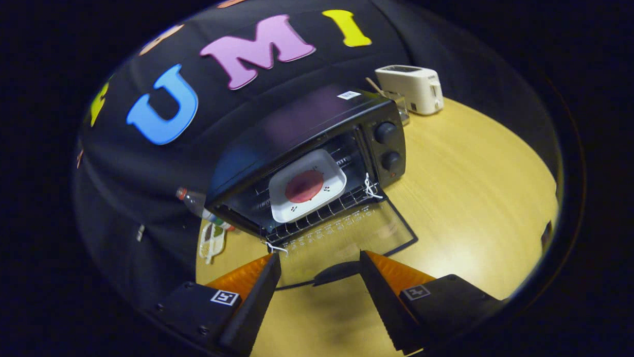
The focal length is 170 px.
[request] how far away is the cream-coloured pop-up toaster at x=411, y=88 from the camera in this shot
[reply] 35.3 cm from the camera.
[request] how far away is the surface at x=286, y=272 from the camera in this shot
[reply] 28.6 cm from the camera.
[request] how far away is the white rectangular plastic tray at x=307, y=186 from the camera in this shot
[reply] 31.8 cm from the camera.
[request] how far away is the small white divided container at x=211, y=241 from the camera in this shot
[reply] 43.3 cm from the camera.
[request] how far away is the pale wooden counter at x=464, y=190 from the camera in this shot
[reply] 23.0 cm from the camera.
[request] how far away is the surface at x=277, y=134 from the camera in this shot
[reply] 25.6 cm from the camera.
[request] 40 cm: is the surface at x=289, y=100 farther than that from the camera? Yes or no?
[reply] Yes.
